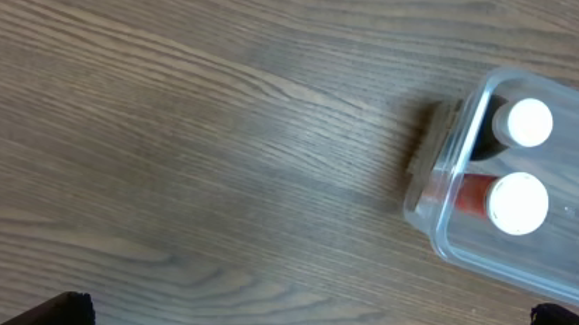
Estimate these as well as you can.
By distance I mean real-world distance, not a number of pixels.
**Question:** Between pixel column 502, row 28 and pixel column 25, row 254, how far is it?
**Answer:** Approximately 0.432 meters.

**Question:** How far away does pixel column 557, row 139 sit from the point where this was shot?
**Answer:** Approximately 0.394 meters.

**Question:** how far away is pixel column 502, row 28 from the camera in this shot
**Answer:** Approximately 0.386 meters.

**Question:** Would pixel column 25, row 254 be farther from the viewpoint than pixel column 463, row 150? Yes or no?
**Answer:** Yes.

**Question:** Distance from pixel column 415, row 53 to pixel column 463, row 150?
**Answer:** Approximately 0.123 meters.

